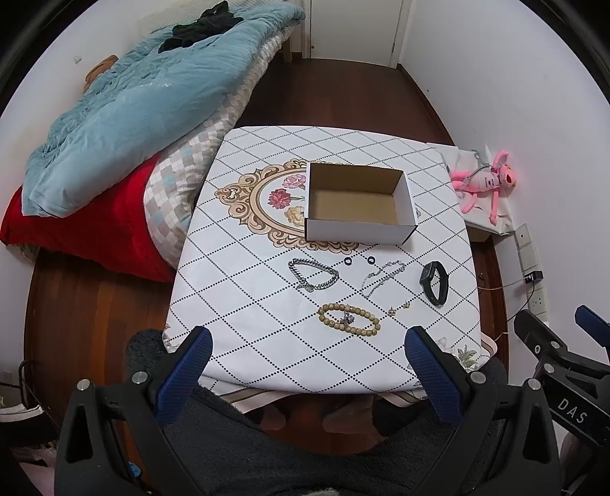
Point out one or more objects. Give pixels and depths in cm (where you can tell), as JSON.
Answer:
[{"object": "cardboard box", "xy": [358, 203], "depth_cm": 42.4}, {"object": "beaded bracelet", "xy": [349, 319]}, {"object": "counter", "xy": [244, 305], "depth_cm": 35.2}]

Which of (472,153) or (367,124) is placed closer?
(472,153)

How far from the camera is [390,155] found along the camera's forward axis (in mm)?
482

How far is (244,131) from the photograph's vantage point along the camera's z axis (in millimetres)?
512

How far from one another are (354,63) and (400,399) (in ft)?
8.152

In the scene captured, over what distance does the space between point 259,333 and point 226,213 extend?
22.7 cm

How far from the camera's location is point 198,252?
38.5 cm

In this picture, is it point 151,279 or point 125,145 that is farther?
point 151,279

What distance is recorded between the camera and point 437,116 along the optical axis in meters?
1.162

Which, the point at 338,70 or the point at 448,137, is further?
the point at 338,70

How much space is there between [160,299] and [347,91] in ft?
5.596

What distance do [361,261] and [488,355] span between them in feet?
1.099

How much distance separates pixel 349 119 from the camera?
119.5 centimetres

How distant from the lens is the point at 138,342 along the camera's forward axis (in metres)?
0.323

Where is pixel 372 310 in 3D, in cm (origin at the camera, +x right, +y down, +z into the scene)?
(10.3, 8.0, 35.1)

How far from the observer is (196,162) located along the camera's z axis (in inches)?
18.78

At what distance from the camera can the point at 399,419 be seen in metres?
0.382

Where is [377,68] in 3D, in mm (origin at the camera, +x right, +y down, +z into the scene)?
(669, -1801, 1596)
